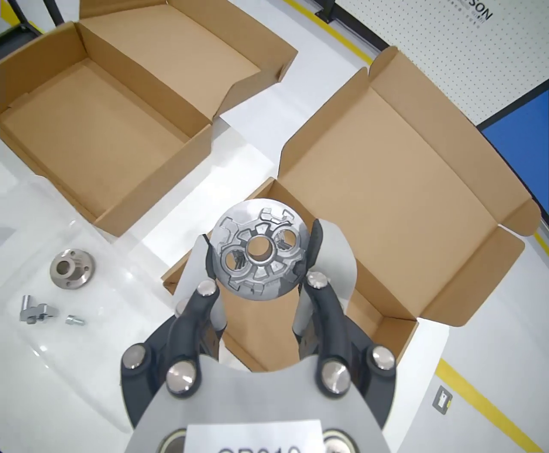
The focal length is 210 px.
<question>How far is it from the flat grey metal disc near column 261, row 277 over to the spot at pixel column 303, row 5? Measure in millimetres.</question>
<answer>They're about 2134mm apart.</answer>
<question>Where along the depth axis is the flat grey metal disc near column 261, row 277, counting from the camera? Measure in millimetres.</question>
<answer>Its depth is about 119mm.</answer>
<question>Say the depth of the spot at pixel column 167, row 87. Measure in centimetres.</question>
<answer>Roughly 30.1cm.</answer>
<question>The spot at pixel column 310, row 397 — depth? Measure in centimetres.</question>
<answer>Close to 5.3cm.</answer>
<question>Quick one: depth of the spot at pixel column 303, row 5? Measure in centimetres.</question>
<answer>Looks like 141.9cm.</answer>
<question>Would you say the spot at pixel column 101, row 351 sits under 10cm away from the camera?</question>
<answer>nope</answer>
